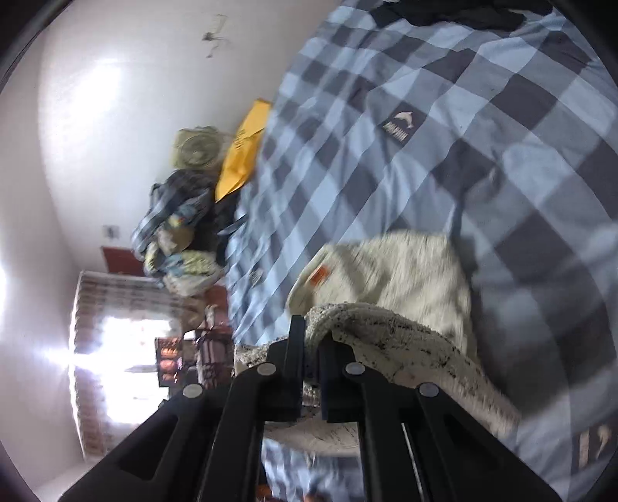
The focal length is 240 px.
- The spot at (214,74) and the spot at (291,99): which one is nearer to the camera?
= spot at (291,99)
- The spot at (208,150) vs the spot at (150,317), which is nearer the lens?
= spot at (208,150)
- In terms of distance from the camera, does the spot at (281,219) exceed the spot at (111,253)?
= no
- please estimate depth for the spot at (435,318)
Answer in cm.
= 22.1
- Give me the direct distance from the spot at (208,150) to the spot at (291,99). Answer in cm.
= 127.4
